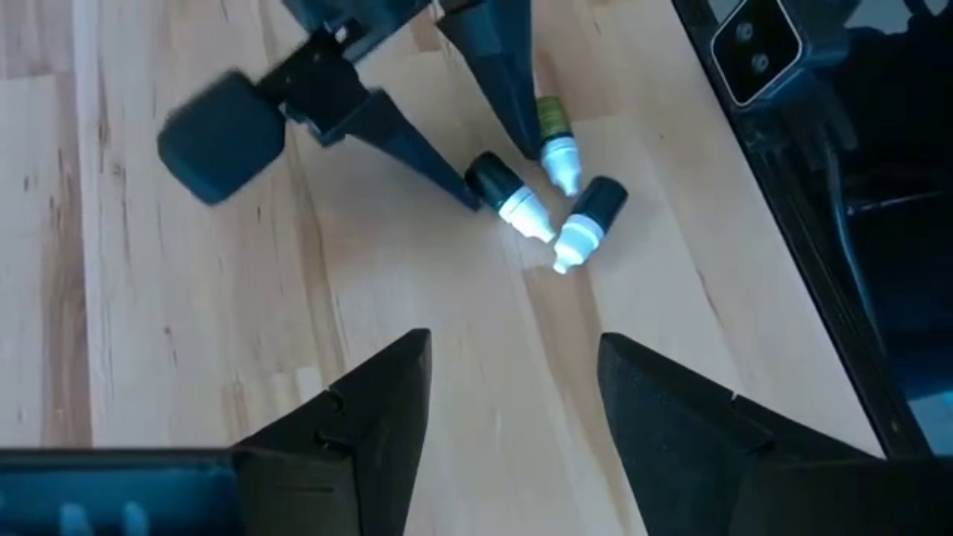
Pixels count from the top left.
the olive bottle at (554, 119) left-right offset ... 2.5 centimetres to the right
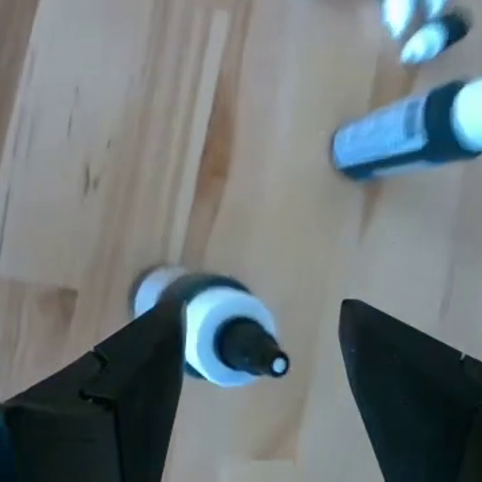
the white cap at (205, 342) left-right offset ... 1.8 centimetres to the left
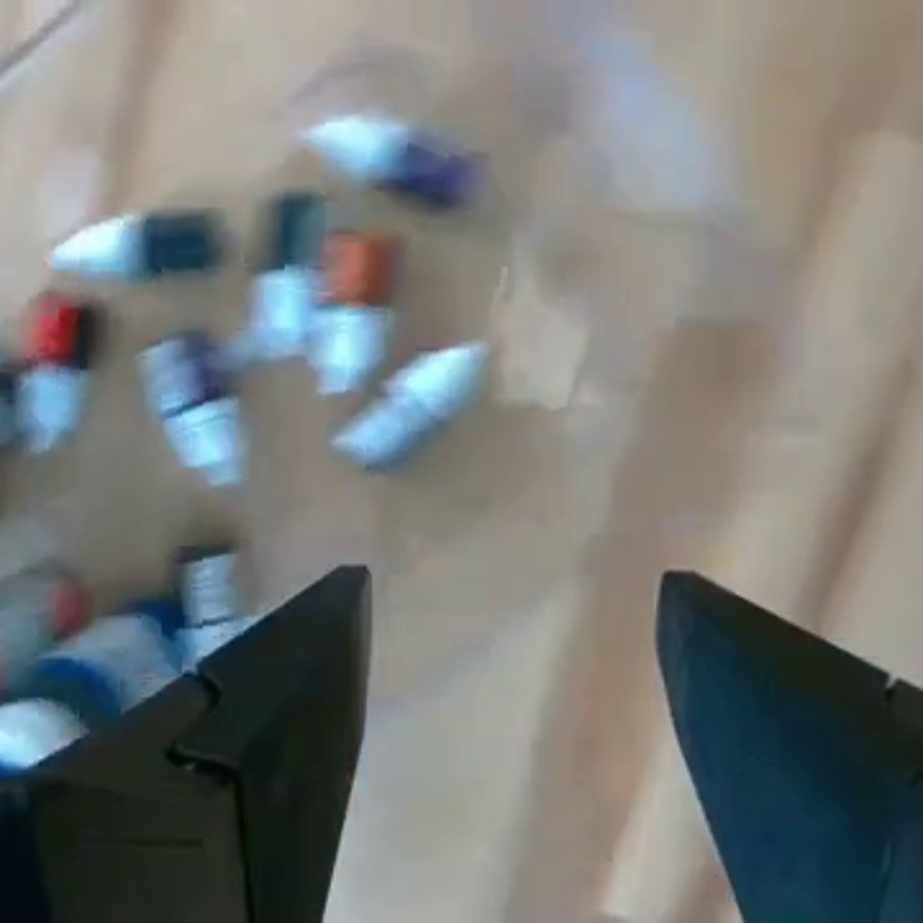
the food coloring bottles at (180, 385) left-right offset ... 9.6 centimetres to the left
